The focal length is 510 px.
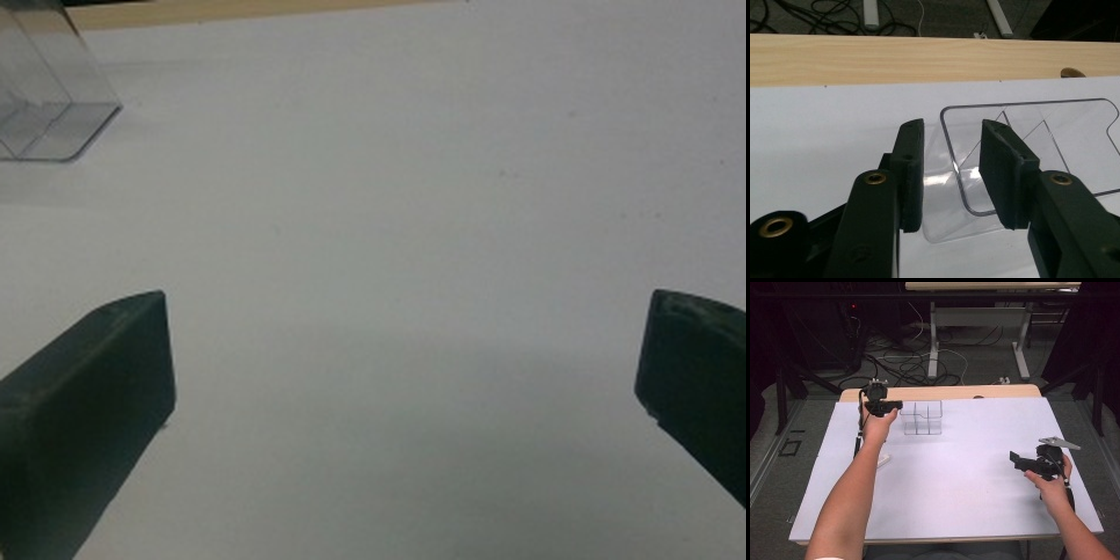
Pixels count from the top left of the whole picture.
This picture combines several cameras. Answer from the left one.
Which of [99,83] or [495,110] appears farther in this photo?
[99,83]

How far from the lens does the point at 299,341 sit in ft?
0.618

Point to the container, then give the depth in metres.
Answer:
[3, 80], 0.276 metres

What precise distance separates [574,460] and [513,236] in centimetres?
8.9

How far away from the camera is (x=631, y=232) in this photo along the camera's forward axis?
196mm

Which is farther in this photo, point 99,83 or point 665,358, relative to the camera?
point 99,83

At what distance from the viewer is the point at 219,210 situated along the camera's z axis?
244mm

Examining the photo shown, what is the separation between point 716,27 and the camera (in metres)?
0.270

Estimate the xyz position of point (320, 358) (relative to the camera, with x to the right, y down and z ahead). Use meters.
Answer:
(-0.019, 0.028, 0.183)

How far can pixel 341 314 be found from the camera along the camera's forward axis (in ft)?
0.635

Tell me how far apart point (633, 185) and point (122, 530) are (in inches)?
8.89

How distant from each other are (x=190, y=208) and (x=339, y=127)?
0.089m

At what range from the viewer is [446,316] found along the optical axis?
0.186m

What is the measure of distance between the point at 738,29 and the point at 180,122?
0.308 metres

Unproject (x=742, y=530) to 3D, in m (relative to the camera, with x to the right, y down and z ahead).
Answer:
(0.094, 0.064, 0.131)

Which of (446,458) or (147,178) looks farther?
(147,178)

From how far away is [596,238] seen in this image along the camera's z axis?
0.197 meters

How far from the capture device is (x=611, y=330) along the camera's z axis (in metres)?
0.172
